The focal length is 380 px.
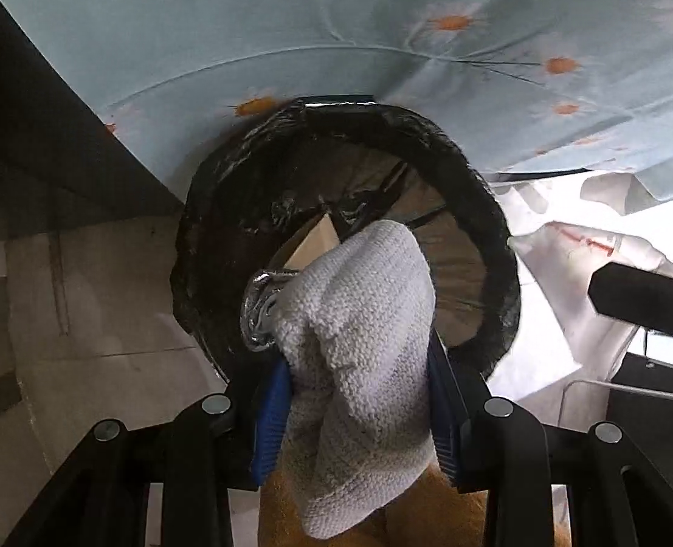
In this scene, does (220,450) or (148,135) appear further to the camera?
(148,135)

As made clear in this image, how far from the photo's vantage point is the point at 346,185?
0.329 meters

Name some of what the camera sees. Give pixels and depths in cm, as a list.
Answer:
- crumpled white cloth (359,323): 9.2 cm
- black bag (486,214): 28.5 cm

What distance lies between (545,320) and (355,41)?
40.63 inches

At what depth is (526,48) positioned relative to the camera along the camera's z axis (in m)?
0.147

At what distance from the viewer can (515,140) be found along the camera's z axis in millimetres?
300

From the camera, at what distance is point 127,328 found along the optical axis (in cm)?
69.8

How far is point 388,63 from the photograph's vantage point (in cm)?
18.1

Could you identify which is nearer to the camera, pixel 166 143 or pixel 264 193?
pixel 166 143

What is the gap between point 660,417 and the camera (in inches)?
29.70

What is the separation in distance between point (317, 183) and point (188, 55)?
19.5cm

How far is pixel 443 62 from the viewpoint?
0.577ft

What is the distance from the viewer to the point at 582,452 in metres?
0.061

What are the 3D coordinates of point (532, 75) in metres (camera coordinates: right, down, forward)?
(0.113, -0.114, 0.174)

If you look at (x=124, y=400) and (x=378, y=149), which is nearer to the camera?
(x=378, y=149)

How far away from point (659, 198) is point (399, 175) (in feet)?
2.074

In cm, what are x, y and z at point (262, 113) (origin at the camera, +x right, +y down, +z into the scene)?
(-5.0, -10.3, 22.6)

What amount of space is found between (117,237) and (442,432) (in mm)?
777
